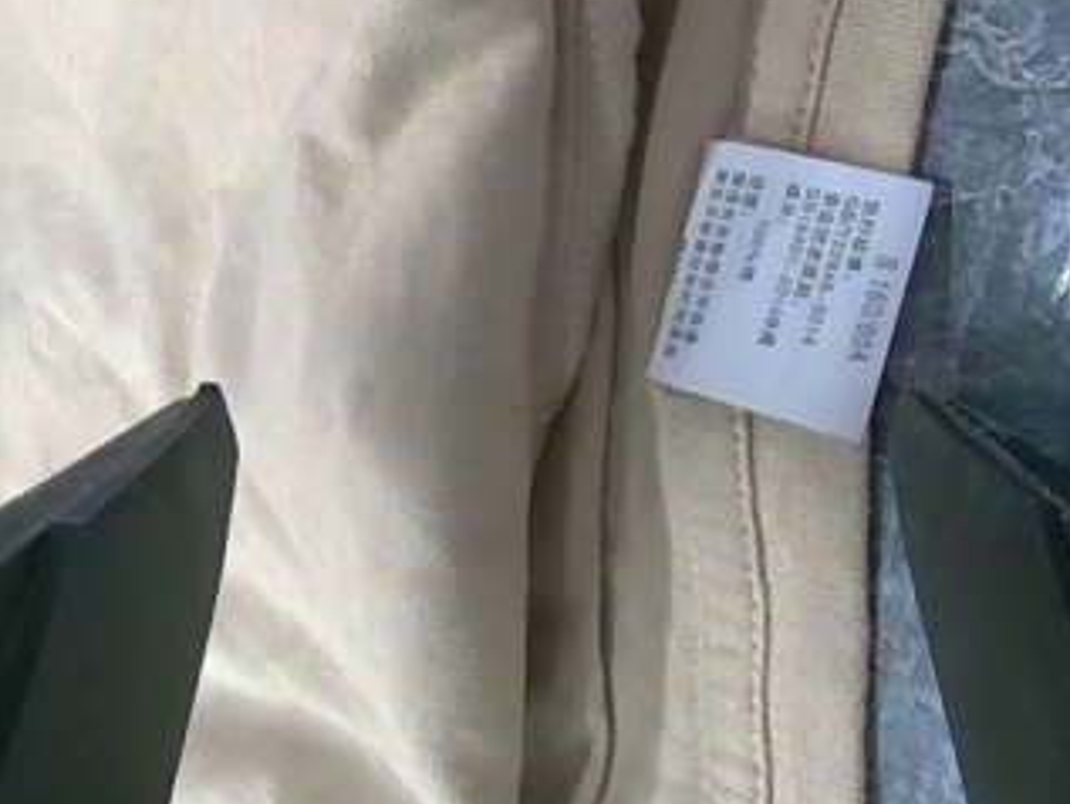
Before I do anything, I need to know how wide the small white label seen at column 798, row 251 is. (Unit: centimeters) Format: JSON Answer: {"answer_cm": 2.7}
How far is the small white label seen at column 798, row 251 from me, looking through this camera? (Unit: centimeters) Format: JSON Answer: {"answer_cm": 15.3}
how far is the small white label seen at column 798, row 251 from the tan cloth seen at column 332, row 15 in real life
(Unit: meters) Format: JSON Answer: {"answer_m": 0.064}
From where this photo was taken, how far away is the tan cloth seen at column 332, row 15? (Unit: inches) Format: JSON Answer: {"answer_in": 6.5}
